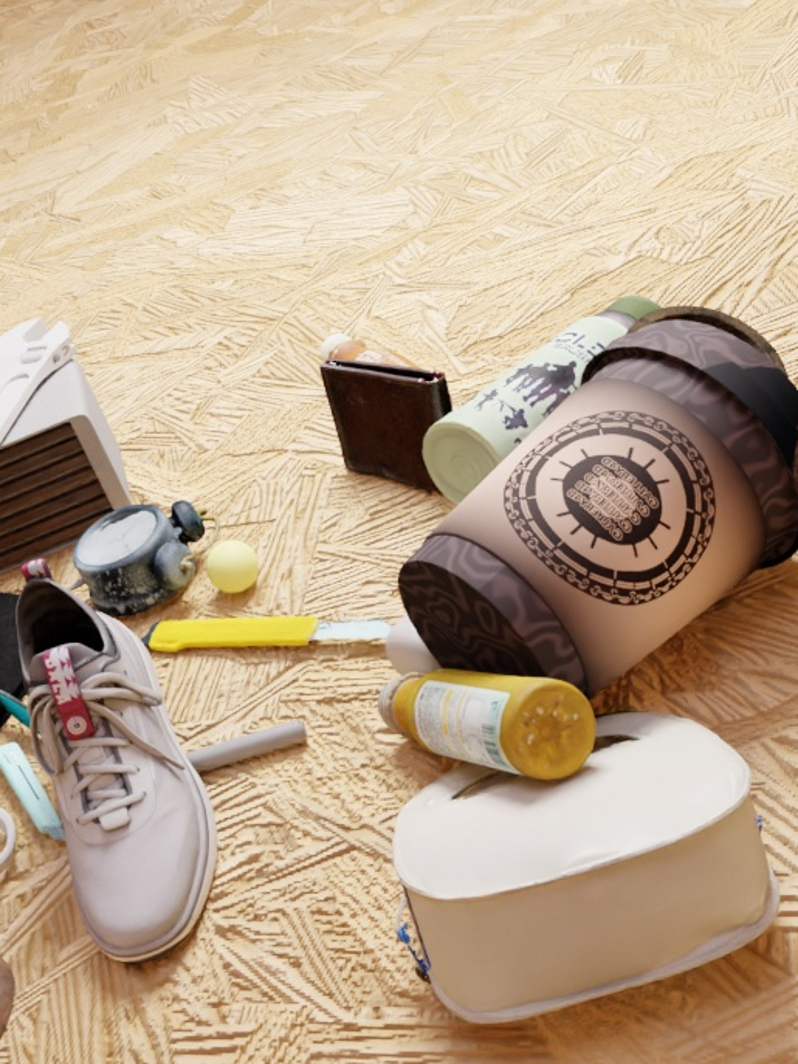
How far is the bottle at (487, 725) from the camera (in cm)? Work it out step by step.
Edge pixels: (380, 712), (596, 732)
Actual span parallel to the image plane ≈ 12.5 cm
Span in pixels = √((596 − 380)² + (732 − 712)²) = 217 px
Focal length ≈ 1420 px
Depth = focal length × actual span ÷ span in pixels = 1420 × 12.5 ÷ 217 = 81.8 cm
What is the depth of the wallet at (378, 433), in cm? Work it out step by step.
Edge pixels: (328, 403), (451, 403)
Actual span parallel to the image plane ≈ 9.5 cm
Span in pixels = 451 − 328 = 123 px
Depth = focal length × actual span ÷ span in pixels = 1420 × 9.5 ÷ 123 = 109.7 cm
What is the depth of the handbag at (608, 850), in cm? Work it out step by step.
Edge pixels: (406, 923), (759, 820)
Actual span parallel to the image plane ≈ 19.6 cm
Span in pixels = √((759 − 406)² + (923 − 820)²) = 368 px
Depth = focal length × actual span ÷ span in pixels = 1420 × 19.6 ÷ 368 = 75.6 cm
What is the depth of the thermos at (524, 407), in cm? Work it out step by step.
Edge pixels: (436, 488), (637, 295)
Actual span parallel to the image plane ≈ 20.7 cm
Span in pixels = √((637 − 436)² + (488 − 295)²) = 279 px
Depth = focal length × actual span ÷ span in pixels = 1420 × 20.7 ÷ 279 = 105.4 cm
